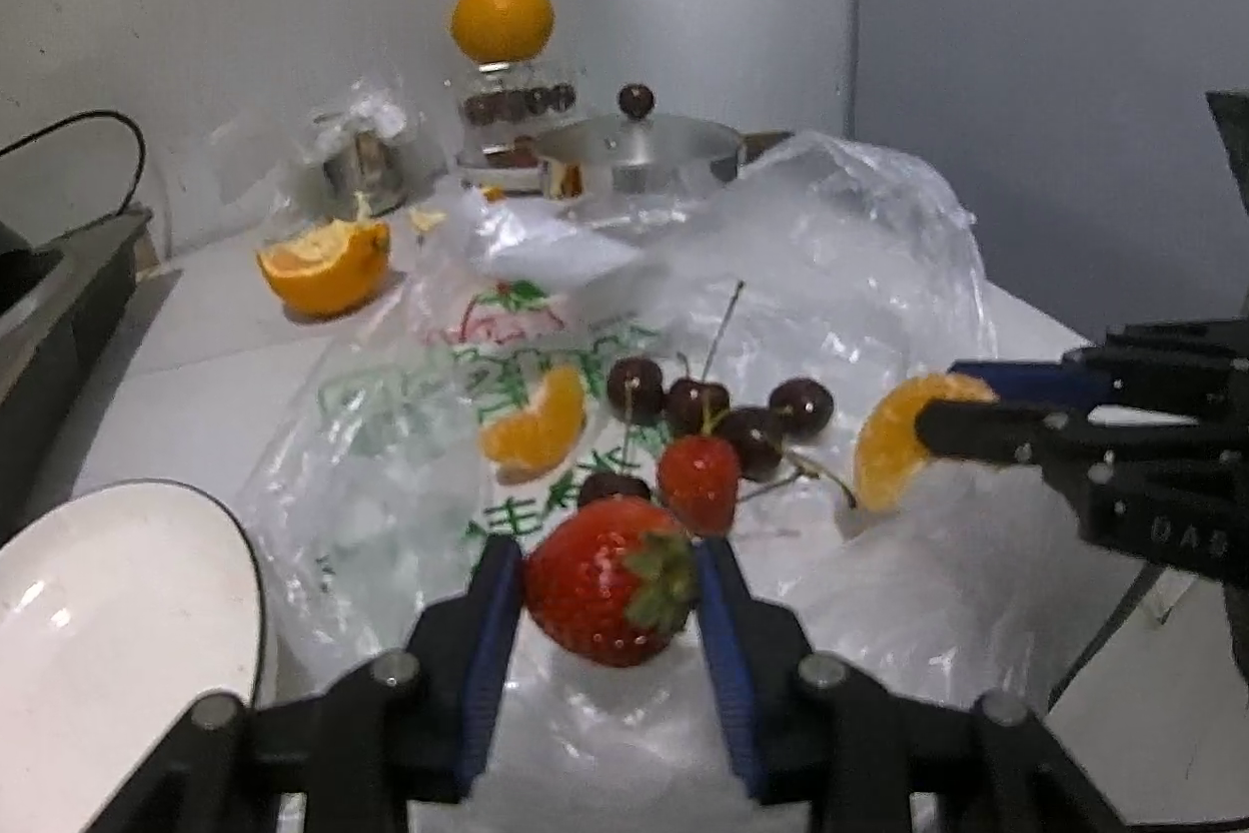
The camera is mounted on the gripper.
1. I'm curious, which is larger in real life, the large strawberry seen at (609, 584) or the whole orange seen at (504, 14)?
the whole orange
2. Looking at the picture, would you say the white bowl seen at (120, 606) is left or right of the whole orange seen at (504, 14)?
left
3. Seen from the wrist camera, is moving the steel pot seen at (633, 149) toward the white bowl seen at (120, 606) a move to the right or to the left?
left
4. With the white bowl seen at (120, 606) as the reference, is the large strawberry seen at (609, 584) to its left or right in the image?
right
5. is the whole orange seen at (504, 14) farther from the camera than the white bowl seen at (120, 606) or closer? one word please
farther
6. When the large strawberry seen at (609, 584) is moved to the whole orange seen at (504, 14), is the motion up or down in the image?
up
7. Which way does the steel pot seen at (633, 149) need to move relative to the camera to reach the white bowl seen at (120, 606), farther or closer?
closer
